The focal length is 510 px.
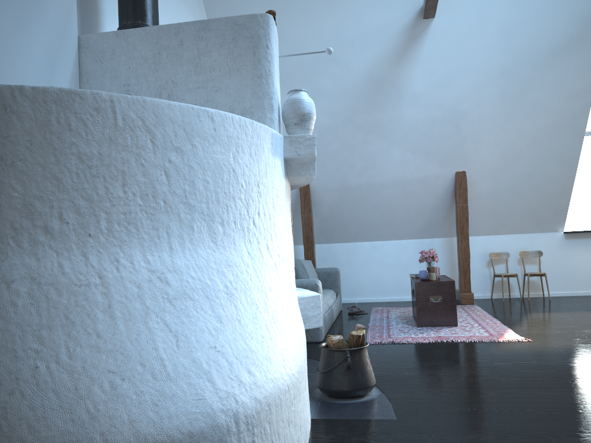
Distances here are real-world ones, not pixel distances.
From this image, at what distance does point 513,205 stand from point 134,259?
6.65 metres

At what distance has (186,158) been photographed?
7.06 ft

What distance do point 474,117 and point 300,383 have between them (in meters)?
5.28

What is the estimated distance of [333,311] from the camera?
6.19m

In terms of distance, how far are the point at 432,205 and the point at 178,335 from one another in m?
6.25

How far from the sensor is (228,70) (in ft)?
9.67

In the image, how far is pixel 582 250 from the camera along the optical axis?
298 inches

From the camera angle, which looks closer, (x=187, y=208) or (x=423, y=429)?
(x=187, y=208)

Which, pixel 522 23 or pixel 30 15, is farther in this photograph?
pixel 522 23

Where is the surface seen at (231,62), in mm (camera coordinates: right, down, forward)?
(-371, -916, 2948)

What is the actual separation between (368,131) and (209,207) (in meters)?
4.99

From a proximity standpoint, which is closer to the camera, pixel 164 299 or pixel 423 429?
pixel 164 299

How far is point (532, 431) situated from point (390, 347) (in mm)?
2133

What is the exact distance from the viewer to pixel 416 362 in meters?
3.99

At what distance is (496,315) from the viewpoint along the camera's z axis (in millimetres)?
6121

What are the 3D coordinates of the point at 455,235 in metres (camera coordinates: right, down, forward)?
(2.45, 0.22, 7.85)

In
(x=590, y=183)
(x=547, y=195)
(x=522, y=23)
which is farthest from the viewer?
(x=590, y=183)

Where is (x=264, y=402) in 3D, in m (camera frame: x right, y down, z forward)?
(-0.11, 0.67, 1.90)

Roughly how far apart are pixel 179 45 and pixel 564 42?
16.1 ft

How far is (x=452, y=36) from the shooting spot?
19.7ft

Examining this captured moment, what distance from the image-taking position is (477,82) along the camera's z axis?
6321 mm

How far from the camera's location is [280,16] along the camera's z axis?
19.9ft

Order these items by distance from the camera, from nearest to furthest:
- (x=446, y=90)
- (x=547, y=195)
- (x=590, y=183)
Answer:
(x=446, y=90) → (x=547, y=195) → (x=590, y=183)
